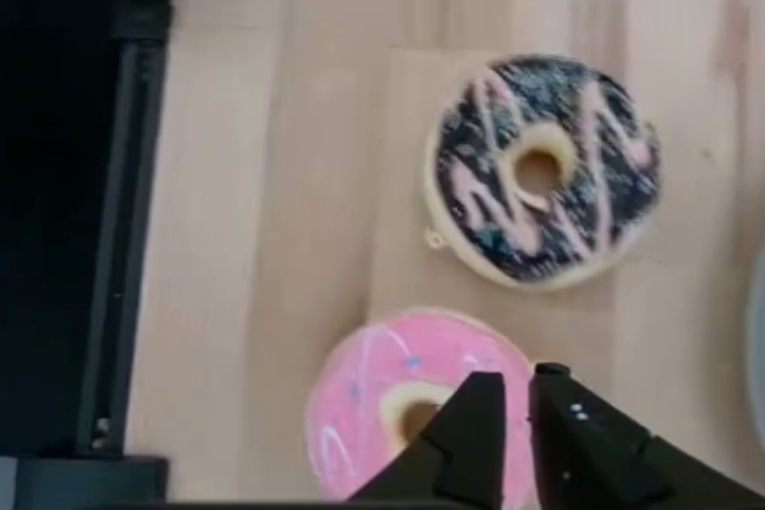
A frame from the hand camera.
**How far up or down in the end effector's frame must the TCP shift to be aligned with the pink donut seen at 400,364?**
down by 3.4 cm

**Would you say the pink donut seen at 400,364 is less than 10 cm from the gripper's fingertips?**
yep

